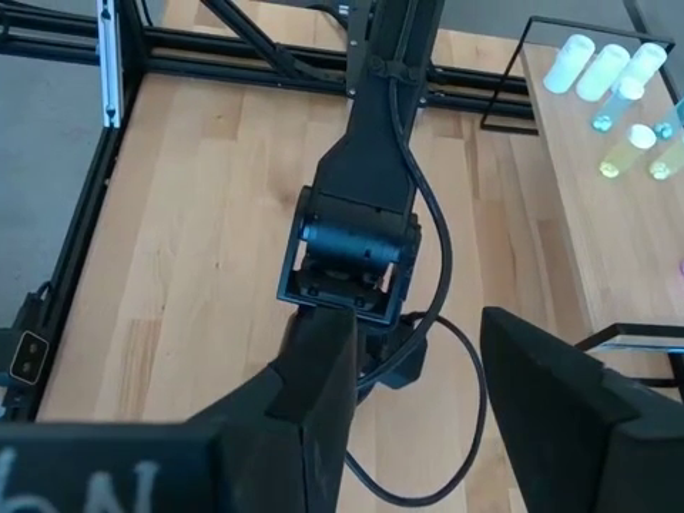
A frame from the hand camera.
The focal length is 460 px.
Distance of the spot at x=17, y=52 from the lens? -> approximately 651 mm
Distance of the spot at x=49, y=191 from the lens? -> approximately 1491 mm
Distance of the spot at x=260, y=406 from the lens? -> approximately 62 mm
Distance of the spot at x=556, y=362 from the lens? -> approximately 73 mm
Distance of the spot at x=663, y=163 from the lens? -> approximately 487 mm
